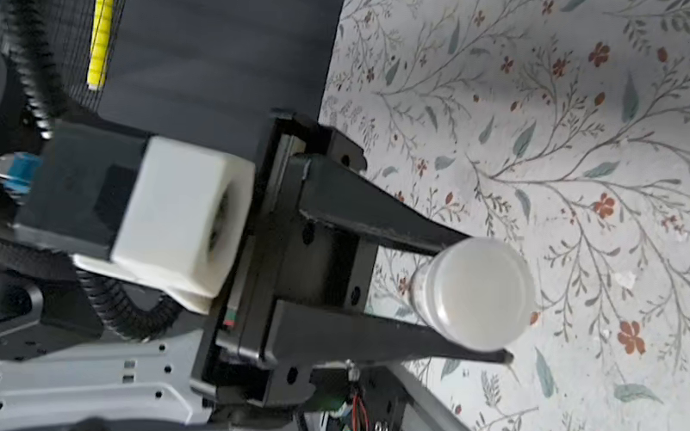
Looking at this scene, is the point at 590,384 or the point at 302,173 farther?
the point at 590,384

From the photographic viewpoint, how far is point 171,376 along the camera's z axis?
0.508 meters

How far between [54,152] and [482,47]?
1.315 feet

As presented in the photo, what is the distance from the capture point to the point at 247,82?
0.809 metres

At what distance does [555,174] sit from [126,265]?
0.323 meters

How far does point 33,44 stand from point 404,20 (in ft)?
1.592

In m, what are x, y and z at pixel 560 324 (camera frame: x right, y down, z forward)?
(0.142, 0.065, 0.381)

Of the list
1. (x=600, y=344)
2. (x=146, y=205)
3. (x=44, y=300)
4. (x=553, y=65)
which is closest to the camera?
(x=146, y=205)

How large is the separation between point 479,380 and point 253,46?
0.536 metres

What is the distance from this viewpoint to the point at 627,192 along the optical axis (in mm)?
340

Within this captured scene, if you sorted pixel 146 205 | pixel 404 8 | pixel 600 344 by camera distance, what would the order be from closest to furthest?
pixel 146 205, pixel 600 344, pixel 404 8

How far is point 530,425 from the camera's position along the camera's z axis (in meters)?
0.400

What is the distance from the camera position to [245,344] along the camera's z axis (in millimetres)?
208

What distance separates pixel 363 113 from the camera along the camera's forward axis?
666mm

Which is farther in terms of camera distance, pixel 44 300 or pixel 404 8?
pixel 404 8

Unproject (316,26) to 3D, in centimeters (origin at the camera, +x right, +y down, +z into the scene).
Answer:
(-4.0, -26.1, 82.7)

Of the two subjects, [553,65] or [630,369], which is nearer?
[630,369]

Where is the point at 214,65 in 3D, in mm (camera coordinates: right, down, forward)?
(-174, -193, 785)

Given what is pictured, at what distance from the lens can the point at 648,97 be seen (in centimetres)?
33.0

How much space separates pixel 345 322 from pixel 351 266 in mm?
38

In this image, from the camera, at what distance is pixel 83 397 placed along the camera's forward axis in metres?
0.497

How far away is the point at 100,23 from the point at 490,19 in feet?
1.268

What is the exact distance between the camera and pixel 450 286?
0.479ft
